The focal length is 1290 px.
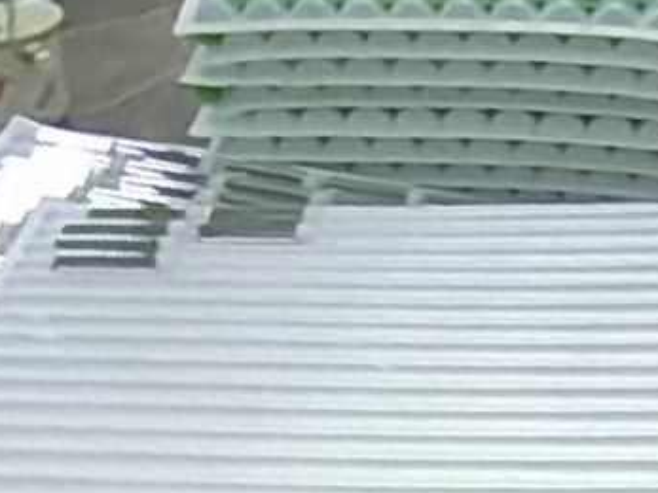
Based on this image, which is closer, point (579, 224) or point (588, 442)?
point (588, 442)

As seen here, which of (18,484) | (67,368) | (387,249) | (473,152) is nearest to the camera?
(18,484)

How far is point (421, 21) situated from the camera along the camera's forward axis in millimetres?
723

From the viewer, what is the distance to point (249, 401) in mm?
575

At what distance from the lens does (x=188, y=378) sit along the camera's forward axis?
0.59 meters

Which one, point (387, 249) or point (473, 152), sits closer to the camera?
point (387, 249)

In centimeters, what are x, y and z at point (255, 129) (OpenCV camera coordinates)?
(-4.4, -7.1, 78.3)

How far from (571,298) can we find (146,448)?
0.22 metres

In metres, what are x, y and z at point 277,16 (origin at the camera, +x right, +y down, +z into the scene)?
(-0.029, -0.134, 0.748)

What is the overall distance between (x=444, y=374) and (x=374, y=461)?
0.07 meters

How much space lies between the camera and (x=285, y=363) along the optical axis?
1.970ft

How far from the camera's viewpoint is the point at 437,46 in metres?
0.73

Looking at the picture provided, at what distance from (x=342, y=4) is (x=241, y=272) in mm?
172

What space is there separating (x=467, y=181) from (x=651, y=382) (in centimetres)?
23.1

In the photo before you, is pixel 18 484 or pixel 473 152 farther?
pixel 473 152

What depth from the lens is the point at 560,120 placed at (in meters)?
0.74

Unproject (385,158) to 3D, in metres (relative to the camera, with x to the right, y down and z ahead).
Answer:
(0.035, -0.053, 0.773)

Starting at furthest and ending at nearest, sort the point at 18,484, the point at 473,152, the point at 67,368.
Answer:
1. the point at 473,152
2. the point at 67,368
3. the point at 18,484

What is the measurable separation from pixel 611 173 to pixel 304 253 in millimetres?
200

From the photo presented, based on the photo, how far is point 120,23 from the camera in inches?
47.28

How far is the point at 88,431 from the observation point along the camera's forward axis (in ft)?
1.84

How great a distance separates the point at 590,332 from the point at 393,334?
0.09m

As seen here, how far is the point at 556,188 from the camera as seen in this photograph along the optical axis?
2.526 ft
